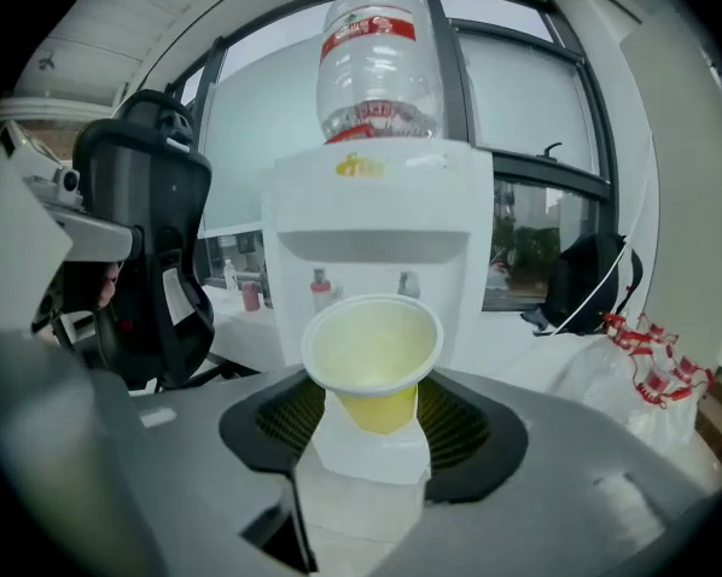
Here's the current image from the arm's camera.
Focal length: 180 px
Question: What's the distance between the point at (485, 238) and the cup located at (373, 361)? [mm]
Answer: 174

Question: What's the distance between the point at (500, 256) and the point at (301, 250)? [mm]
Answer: 916

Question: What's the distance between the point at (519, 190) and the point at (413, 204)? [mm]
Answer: 894

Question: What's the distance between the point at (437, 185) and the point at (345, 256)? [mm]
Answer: 139

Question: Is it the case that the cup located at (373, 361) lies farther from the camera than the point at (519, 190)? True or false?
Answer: false

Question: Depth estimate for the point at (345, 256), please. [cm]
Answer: 24

